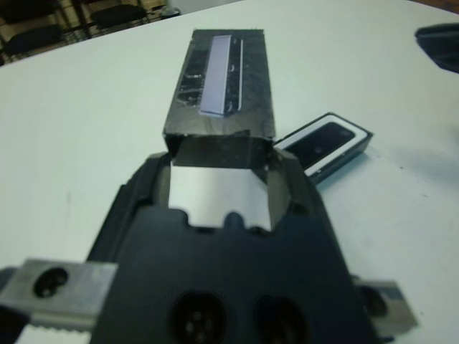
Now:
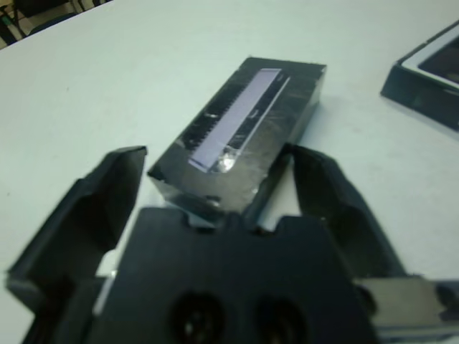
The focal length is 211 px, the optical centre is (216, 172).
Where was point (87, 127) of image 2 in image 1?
[51, 193]
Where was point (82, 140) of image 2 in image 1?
[45, 202]
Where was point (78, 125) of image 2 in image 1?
[44, 189]
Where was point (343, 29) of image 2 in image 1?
hidden
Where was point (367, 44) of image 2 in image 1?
hidden
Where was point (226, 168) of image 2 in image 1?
moved
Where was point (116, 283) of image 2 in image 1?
on the gripper
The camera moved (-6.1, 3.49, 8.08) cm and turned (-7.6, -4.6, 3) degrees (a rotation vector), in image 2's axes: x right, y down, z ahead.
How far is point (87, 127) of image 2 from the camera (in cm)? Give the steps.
In image 1: (51, 193)
Lens distortion: small
Without the rotation = (51, 193) rotated by (7.6, 4.6, -3) degrees = (78, 172)
Disparity in y = 172 − 127 = 45 px
Pixels from centre = 172 − 172 = 0 px
Depth = (focal length × move down − pixels from centre × move ahead) / disparity = (211 × 3.49 − 0 × 8.08) / 45 = (736.39 − 0) / 45 = 736.39 / 45 = 16.4 cm
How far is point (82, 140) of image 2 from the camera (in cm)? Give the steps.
In image 1: (45, 202)
Lens distortion: small
Without the rotation = (45, 202) rotated by (7.6, 4.6, -3) degrees = (74, 181)
Disparity in y = 181 − 140 = 41 px
Pixels from centre = 181 − 172 = 9 px
Depth = (focal length × move down − pixels from centre × move ahead) / disparity = (211 × 3.49 − 9 × 8.08) / 41 = (736.39 − 72.72) / 41 = 663.67 / 41 = 16.2 cm
